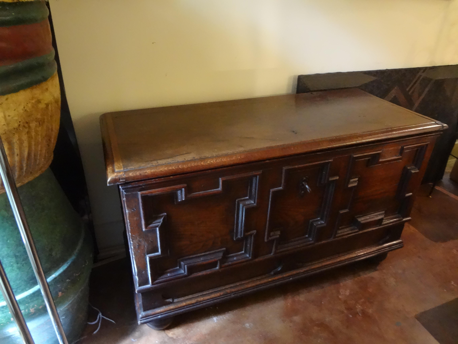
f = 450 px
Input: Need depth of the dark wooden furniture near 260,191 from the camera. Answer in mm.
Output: about 1488 mm
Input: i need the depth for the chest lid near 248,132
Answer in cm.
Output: about 153.6 cm
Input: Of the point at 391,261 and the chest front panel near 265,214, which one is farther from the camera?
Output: the point at 391,261
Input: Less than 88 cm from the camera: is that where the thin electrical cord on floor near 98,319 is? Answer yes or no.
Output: no
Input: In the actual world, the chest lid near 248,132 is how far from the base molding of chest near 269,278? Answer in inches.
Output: about 23.1 in
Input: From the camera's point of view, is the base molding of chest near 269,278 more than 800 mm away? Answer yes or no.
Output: yes
